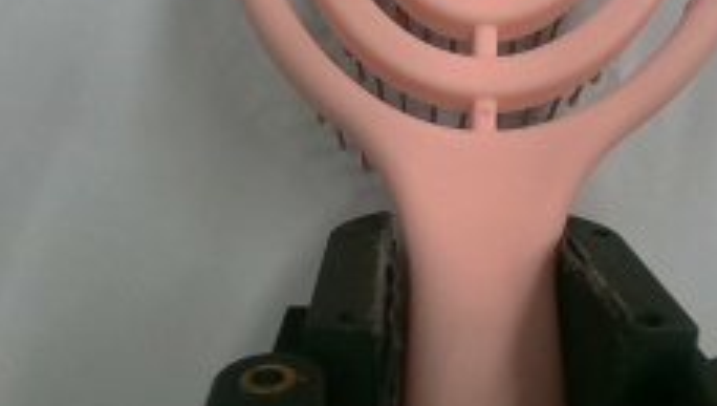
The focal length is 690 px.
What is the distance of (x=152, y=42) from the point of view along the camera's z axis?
0.127 m

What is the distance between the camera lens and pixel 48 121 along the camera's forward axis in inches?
4.90

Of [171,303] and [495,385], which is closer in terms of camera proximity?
[495,385]

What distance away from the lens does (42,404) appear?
4.45 inches

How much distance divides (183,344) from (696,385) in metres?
0.080

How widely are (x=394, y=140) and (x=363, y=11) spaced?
0.052 ft

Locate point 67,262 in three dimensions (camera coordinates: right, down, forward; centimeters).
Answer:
(-4.9, 1.0, 11.8)

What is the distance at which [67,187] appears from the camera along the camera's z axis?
0.121 meters

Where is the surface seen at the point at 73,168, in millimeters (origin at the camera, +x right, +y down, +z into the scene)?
(-49, -6, 122)

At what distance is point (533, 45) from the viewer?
0.090 meters

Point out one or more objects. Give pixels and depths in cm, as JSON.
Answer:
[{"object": "pink hairbrush", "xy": [482, 322], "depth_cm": 7.7}]

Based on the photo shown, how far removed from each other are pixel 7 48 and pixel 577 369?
0.112 m

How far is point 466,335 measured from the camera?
76 mm

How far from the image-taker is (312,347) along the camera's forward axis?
6.8 centimetres

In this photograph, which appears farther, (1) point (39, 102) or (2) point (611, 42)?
(1) point (39, 102)

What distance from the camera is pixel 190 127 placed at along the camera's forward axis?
123mm
